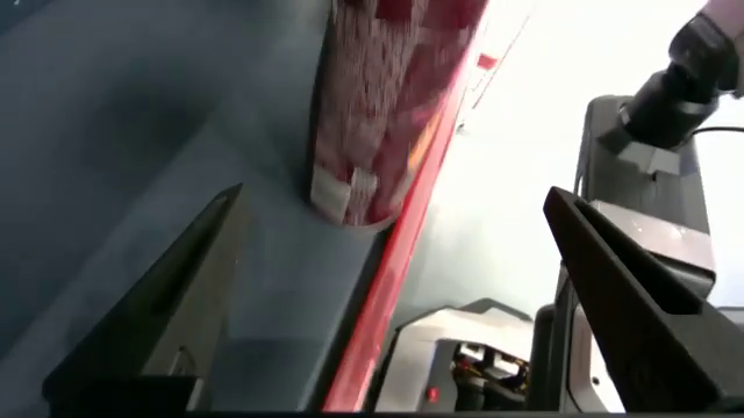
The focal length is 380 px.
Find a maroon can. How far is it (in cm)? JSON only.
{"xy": [399, 40], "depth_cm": 13.6}
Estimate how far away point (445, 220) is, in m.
1.365
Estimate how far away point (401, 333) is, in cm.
94.2
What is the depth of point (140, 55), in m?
0.265
